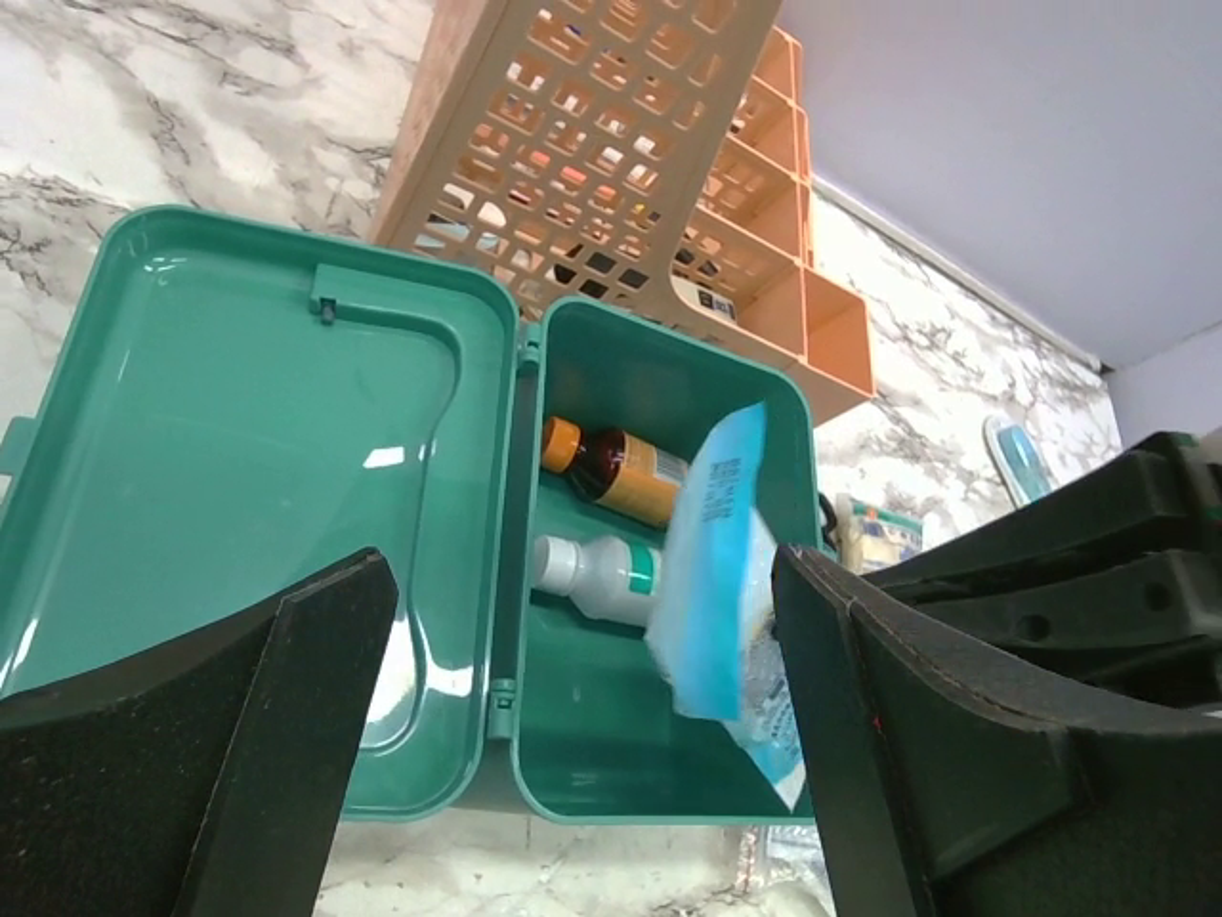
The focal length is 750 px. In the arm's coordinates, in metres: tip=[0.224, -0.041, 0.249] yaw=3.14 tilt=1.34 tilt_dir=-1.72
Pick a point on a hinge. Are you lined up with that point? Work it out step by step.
Hinge: at (503, 696)
Spot straight below the gripper: (325, 699)
Gap right in the image ≈ 0.033 m
Gap up in the image ≈ -0.011 m
Image right, in the arm's axes = (cos(yaw), sin(yaw)) = (cos(3.14), sin(3.14)) = (-1.000, 0.002)
Image up, in the arm's axes = (-sin(yaw), cos(yaw)) = (-0.002, -1.000)
Move = gap right × image right + gap up × image up = 0.033 × (-1.000, 0.002) + (-0.011) × (-0.002, -1.000) = (-0.033, 0.011) m
New position = tip + move = (0.224, -0.041) + (-0.033, 0.011) = (0.191, -0.030) m
Distance to move = √((-0.033)² + 0.011²) = 0.035 m
Lined up (within 0.02 m)? 0.035 ≥ 0.02, so no
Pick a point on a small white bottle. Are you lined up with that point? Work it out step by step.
Small white bottle: at (608, 574)
Spot straight below the gripper: (325, 699)
Gap right in the image ≈ 0.122 m
Gap up in the image ≈ 0.065 m
Image right, in the arm's axes = (cos(yaw), sin(yaw)) = (cos(3.14), sin(3.14)) = (-1.000, 0.002)
Image up, in the arm's axes = (-sin(yaw), cos(yaw)) = (-0.002, -1.000)
Move = gap right × image right + gap up × image up = 0.122 × (-1.000, 0.002) + 0.065 × (-0.002, -1.000) = (-0.122, -0.065) m
New position = tip + move = (0.224, -0.041) + (-0.122, -0.065) = (0.102, -0.106) m
Distance to move = √((-0.122)² + (-0.065)²) = 0.138 m
Lined up (within 0.02 m)? 0.138 ≥ 0.02, so no
